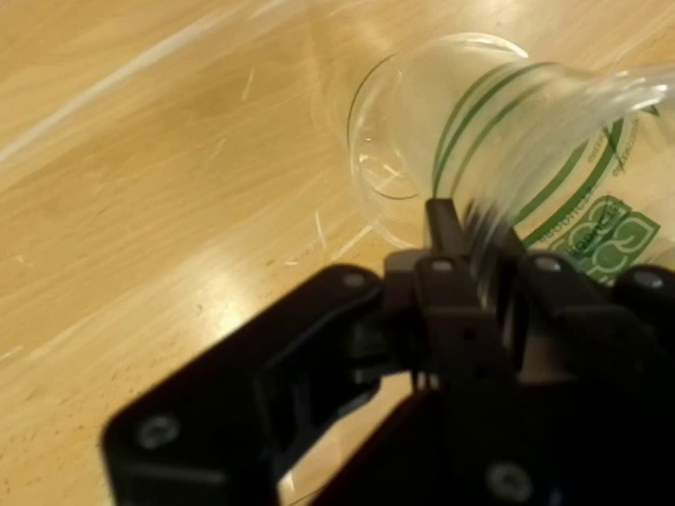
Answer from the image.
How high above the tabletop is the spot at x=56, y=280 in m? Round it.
Measured up from the tabletop, the spot at x=56, y=280 is at 0.00 m.

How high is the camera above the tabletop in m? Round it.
The camera is 0.31 m above the tabletop.

